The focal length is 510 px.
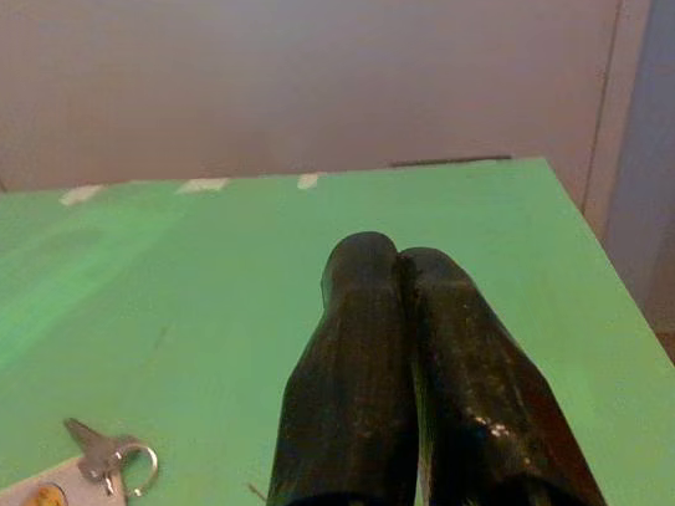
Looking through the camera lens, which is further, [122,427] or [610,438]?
[122,427]

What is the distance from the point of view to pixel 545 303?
0.307 metres

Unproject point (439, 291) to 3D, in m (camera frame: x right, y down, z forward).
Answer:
(0.015, 0.006, 0.073)

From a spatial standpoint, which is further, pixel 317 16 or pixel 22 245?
pixel 317 16

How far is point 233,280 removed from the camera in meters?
0.370

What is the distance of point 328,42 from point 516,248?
40.9 cm

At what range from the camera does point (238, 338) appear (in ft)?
1.022

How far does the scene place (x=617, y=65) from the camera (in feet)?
1.997

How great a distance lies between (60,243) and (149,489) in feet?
1.012

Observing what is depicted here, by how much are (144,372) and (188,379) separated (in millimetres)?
30

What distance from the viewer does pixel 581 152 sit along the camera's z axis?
67.3 cm

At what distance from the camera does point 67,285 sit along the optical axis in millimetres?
393

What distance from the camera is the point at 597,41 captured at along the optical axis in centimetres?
59.9

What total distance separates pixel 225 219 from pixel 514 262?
0.841 feet

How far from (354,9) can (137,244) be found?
39.5 centimetres

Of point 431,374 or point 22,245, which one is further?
point 22,245

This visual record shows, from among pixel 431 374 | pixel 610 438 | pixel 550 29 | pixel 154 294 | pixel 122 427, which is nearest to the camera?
pixel 431 374

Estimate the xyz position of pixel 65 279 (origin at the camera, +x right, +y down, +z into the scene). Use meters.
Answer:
(-0.215, 0.020, 0.404)

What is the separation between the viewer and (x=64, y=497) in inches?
8.95

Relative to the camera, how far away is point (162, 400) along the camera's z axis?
27.3 centimetres

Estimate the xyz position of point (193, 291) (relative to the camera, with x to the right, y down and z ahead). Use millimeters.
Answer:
(-103, 27, 364)

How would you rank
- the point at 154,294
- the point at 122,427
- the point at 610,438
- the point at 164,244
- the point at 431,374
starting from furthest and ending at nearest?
the point at 164,244 > the point at 154,294 > the point at 122,427 > the point at 610,438 > the point at 431,374

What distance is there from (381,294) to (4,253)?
492mm
